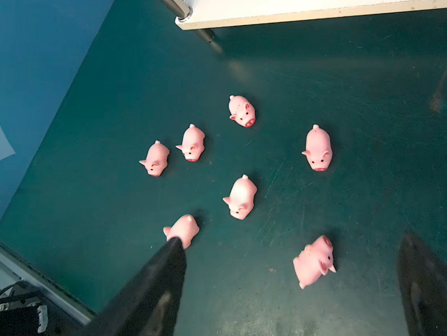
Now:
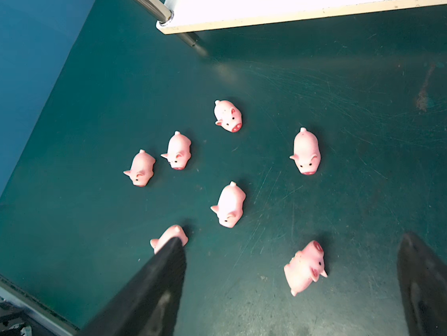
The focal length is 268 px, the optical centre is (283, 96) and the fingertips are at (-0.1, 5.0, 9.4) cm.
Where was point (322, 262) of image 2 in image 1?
[331, 257]
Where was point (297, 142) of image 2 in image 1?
[310, 138]
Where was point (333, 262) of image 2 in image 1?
[341, 258]
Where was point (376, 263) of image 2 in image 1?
[385, 261]
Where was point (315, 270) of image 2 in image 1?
[324, 265]
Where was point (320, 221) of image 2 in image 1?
[330, 217]
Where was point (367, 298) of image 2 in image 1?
[375, 294]
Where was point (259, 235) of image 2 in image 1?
[268, 228]
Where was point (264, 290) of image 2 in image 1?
[272, 282]
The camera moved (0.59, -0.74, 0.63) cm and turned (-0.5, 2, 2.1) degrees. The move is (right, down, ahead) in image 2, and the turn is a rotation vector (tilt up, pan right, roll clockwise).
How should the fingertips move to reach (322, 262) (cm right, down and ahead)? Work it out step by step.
Match in image 1: (331, 257)
Lens distortion: small
With the camera's turn undone = (331, 257) rotated by (0.5, -2, -2.1) degrees = (327, 251)
Parallax in y = 251 - 262 = -11 px
Pixels from centre = 251 - 96 = 155 px
Depth = (focal length × move down - pixels from centre × move ahead) / parallax = (268 × (-0.74) - 155 × 0.63) / (-11) = (-198.32 - 97.65) / (-11) = -295.97 / (-11) = 26.9 cm
Right of the camera ≈ 3.9 cm
Down from the camera ≈ 15.6 cm
Offset = (right, down, depth) - fingertips = (3.9, 15.6, 26.9) - (-0.1, 5.0, 9.4) = (4.0, 10.6, 17.5) cm
Between the fingers? no
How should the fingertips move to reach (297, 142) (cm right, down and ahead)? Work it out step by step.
Match in image 1: (310, 138)
Lens distortion: small
With the camera's turn undone = (310, 138) rotated by (0.5, -2, -2.1) degrees = (302, 135)
Parallax in y = 135 - 142 = -7 px, too small to triangulate
Depth by eye ≈ 31.9 cm
Right of the camera ≈ 1.7 cm
Down from the camera ≈ 5.0 cm
Offset = (right, down, depth) - fingertips = (1.7, 5.0, 31.9) - (-0.1, 5.0, 9.4) = (1.8, 0.0, 22.5) cm
Between the fingers? no
